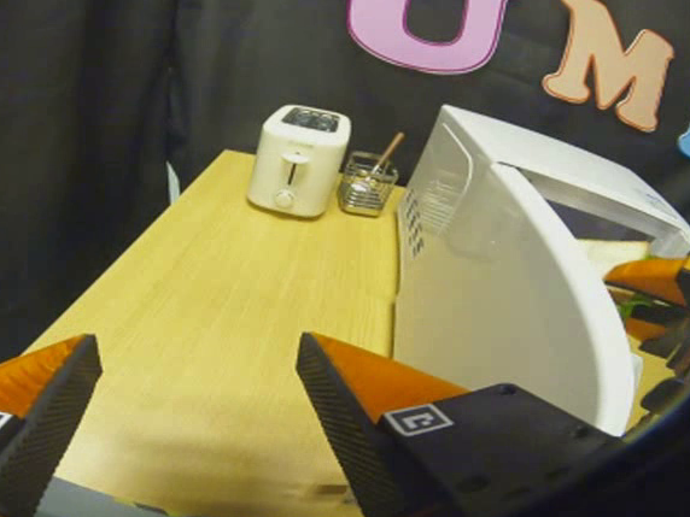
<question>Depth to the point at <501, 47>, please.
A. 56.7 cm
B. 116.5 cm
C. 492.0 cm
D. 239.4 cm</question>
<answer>A.</answer>
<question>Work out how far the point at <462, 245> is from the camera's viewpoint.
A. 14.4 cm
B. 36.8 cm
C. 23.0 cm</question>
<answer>B.</answer>
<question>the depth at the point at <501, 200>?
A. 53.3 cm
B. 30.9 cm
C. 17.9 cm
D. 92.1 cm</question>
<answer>B.</answer>
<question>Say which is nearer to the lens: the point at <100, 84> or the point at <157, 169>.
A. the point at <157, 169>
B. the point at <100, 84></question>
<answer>B.</answer>
